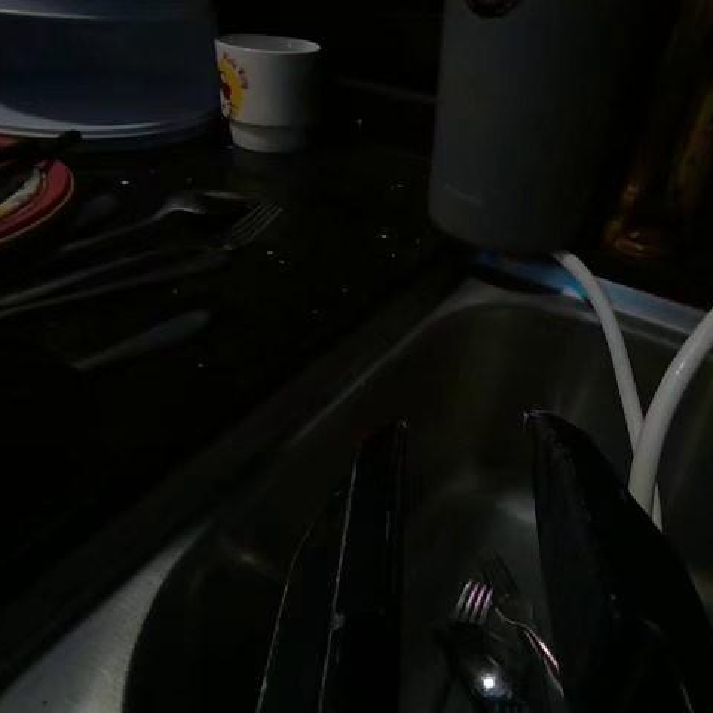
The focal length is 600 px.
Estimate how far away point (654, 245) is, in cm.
41.8
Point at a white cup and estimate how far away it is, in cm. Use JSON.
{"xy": [268, 73], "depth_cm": 47.8}
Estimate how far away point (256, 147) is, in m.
0.517
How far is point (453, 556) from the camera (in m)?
0.452
